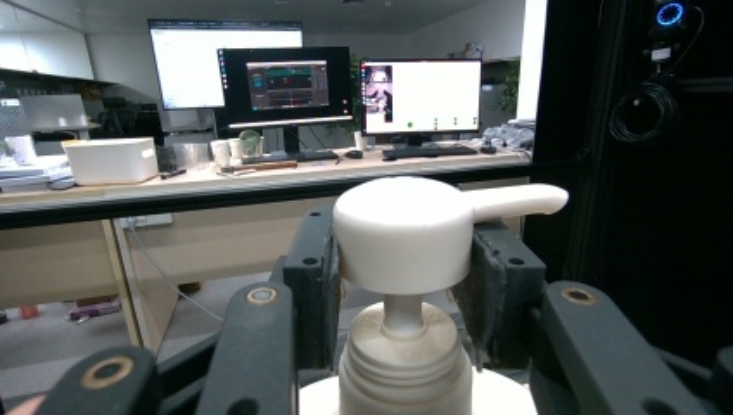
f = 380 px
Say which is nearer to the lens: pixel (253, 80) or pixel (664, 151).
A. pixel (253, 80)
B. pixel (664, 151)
B
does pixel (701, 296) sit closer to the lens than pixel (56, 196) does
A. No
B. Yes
B
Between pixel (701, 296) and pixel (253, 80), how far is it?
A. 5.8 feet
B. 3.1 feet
A
